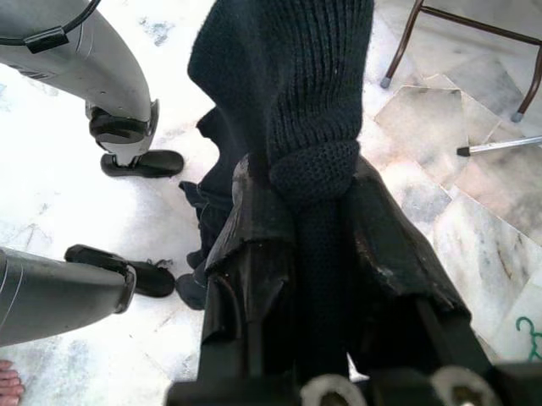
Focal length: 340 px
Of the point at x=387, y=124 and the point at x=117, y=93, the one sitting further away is the point at x=387, y=124.
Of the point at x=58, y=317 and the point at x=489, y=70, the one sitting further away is the point at x=489, y=70.
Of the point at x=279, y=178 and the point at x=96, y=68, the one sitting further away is the point at x=96, y=68.
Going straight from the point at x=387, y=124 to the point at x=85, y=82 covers 0.828 m.
